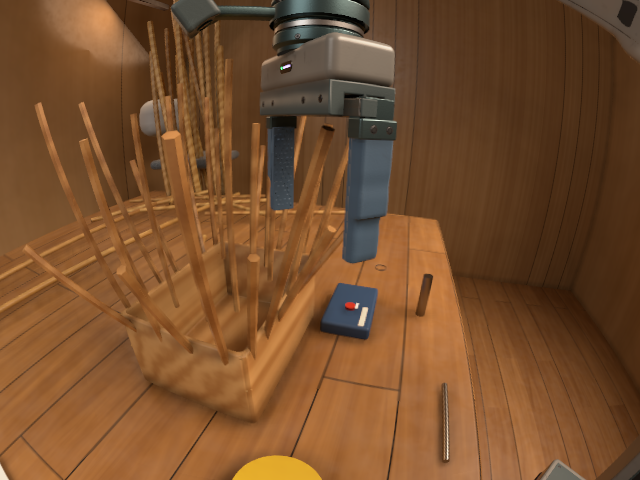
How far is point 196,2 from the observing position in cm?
13.9

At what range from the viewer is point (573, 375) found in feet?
4.047

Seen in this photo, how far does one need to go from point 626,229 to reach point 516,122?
1.093m

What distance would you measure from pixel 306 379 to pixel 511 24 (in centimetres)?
245.9

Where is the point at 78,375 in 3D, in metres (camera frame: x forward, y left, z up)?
(0.382, 0.401, -0.225)

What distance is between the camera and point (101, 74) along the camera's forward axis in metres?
1.501

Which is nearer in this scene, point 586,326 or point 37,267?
point 37,267

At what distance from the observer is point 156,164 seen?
1.510m

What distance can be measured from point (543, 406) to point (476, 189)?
151.9 cm

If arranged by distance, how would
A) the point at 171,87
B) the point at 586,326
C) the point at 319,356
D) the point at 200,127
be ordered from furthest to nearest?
the point at 200,127
the point at 586,326
the point at 171,87
the point at 319,356

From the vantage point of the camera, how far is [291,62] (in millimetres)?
179

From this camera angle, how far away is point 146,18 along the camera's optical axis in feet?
5.541

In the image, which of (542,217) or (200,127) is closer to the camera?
(542,217)

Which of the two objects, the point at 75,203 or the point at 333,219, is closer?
the point at 75,203

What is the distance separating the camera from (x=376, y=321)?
0.594m

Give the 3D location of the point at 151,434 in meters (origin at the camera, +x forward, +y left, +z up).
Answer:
(0.320, 0.223, -0.257)

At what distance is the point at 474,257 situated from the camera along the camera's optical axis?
2248 mm

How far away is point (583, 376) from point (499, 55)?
2106mm

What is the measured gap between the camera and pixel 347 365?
1.577ft

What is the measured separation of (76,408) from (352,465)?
1.318 feet

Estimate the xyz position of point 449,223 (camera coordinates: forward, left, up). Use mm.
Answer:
(2215, -965, 123)

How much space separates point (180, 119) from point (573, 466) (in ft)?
5.551

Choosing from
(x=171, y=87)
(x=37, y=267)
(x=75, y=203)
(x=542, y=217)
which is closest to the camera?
(x=75, y=203)
